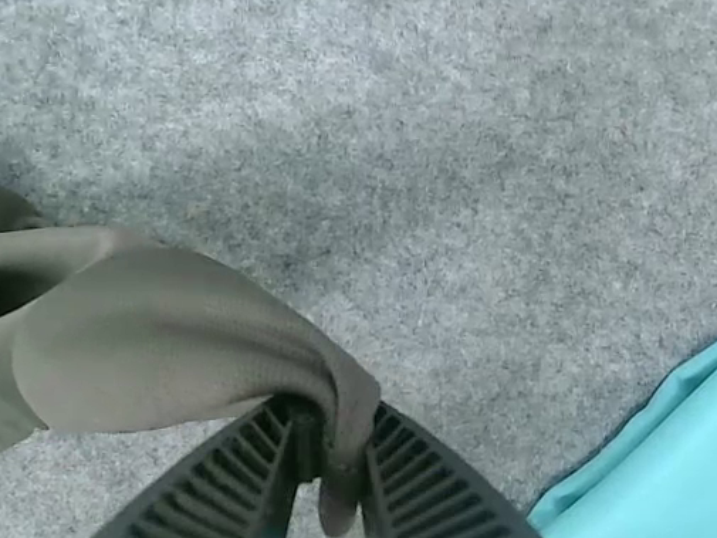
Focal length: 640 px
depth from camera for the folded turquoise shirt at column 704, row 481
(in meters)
0.27 meters.

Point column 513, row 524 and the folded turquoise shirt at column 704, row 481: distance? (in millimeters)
233 millimeters.

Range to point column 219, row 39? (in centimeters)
27 centimeters.

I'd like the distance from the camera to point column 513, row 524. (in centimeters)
9 centimeters.

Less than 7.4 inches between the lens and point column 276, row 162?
No.

